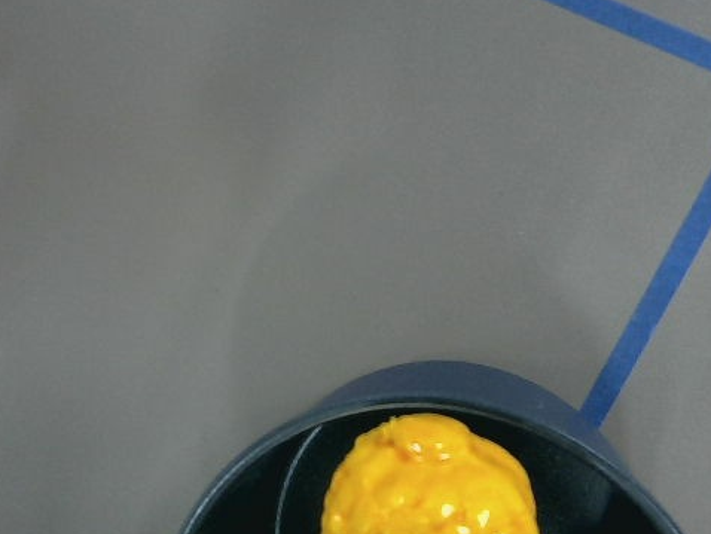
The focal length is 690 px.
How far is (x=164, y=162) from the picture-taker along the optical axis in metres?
0.301

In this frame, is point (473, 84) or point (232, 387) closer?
point (473, 84)

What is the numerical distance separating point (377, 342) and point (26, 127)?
0.186 m

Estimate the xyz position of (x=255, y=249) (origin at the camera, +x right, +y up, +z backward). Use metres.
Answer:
(-0.043, 0.008, -0.295)

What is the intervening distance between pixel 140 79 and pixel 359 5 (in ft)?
0.332

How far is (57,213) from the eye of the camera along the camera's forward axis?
0.312m

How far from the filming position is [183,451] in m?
0.306

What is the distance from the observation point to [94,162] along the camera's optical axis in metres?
0.307

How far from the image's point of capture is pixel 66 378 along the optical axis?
0.316 metres

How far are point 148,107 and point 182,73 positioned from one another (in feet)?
0.071

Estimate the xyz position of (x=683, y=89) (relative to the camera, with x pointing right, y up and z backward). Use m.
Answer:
(0.125, 0.068, -0.258)

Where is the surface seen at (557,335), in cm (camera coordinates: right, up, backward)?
(8.0, -2.7, -27.2)

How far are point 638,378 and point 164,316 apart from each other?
0.200 meters

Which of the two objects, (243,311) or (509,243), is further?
(243,311)

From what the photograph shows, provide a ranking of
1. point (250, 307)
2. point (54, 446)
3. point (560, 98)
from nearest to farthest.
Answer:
1. point (560, 98)
2. point (250, 307)
3. point (54, 446)

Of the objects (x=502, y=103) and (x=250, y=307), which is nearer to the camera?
(x=502, y=103)

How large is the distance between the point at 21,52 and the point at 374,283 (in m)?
0.191

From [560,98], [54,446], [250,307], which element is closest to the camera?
[560,98]

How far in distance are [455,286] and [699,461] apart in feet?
0.380

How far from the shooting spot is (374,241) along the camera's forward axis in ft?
0.934

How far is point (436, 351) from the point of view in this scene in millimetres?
282

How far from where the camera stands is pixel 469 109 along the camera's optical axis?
0.899 feet

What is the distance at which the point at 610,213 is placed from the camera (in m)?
0.266
